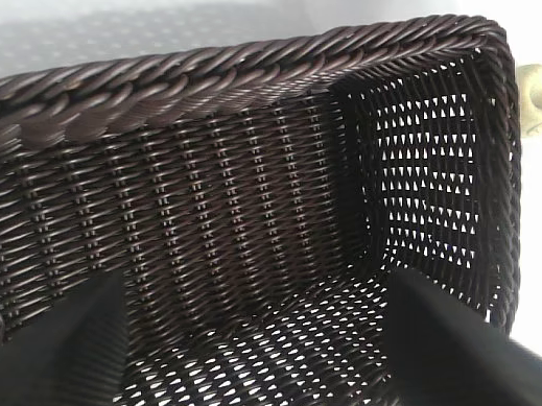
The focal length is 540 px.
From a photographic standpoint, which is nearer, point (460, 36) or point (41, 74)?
point (41, 74)

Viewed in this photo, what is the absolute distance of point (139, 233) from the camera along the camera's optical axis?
0.891 feet

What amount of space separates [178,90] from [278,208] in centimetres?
15.1

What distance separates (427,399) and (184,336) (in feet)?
0.68

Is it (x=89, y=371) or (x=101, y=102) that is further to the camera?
(x=101, y=102)

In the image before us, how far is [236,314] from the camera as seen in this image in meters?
0.31

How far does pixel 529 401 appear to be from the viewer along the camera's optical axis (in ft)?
0.24

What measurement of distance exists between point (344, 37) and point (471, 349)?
0.472 ft

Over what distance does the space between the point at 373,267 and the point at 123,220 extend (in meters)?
0.16

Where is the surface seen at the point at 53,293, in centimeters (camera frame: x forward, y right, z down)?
(25.5, -10.2, 4.3)

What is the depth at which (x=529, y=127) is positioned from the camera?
1.326 ft

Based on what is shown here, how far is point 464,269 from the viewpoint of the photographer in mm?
300

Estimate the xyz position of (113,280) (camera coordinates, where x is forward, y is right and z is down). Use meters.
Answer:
(0.107, -0.031, 0.015)

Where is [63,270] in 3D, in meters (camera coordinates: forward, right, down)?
(0.256, -0.098, 0.032)

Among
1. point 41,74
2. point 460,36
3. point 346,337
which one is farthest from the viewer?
point 346,337

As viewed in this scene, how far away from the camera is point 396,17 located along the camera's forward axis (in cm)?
34.4

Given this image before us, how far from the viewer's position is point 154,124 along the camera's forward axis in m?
0.26

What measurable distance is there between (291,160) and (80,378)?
0.23 meters

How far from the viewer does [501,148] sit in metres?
0.26

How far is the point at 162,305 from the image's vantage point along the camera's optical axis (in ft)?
0.93

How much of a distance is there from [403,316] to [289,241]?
206 mm

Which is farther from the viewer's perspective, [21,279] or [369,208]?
[369,208]

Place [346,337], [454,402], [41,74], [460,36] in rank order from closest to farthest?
[454,402], [41,74], [460,36], [346,337]
